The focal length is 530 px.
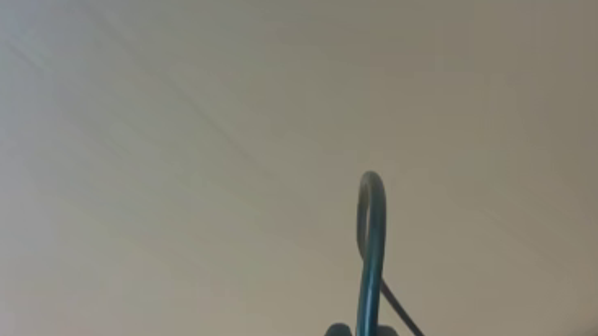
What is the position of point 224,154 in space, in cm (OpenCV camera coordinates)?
(-7.8, -1.5, 58.4)

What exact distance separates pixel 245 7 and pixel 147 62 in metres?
0.119

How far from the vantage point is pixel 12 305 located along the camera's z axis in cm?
75.4

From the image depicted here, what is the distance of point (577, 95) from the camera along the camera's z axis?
0.482m

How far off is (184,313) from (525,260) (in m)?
0.436

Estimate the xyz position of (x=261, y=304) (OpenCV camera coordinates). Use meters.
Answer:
(-0.045, 0.172, 0.686)

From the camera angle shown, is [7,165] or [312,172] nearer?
[312,172]

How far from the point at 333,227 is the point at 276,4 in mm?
256

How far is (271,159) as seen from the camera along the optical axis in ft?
1.891

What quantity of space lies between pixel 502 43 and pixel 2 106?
0.522 m

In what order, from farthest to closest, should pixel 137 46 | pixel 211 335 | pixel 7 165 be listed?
pixel 211 335 > pixel 7 165 > pixel 137 46

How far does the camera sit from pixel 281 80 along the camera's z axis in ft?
1.740

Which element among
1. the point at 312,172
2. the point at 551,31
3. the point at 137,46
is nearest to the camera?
the point at 551,31

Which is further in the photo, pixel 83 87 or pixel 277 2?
pixel 83 87

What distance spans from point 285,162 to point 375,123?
108 mm

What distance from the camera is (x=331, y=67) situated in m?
0.514

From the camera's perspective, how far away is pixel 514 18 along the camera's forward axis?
17.99 inches

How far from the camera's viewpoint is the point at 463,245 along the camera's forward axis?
59.2 cm

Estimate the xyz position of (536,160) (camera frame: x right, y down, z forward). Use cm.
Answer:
(24.8, -0.7, 52.3)

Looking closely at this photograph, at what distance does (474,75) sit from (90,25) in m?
0.377

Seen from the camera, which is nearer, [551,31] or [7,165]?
[551,31]

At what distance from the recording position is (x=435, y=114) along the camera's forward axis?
0.518 meters

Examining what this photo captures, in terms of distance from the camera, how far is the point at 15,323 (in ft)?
2.526
